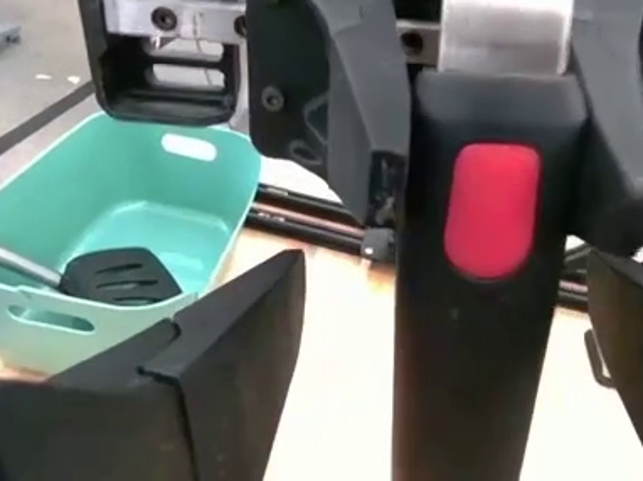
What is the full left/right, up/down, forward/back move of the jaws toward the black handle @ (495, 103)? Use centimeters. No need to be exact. Shift 0 centimeters to the right, 4 centimeters up and 3 centimeters back.
